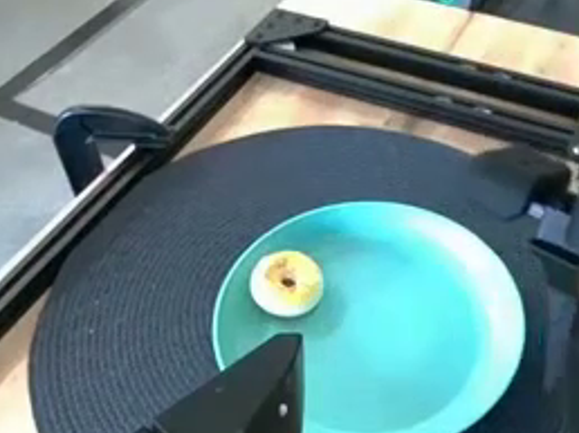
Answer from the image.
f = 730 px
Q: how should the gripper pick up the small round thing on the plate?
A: gently, by its sides
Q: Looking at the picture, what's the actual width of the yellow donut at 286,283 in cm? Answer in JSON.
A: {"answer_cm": 5.0}
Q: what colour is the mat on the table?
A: the mat is a dark navy or black.
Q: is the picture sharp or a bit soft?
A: a bit soft and blurry
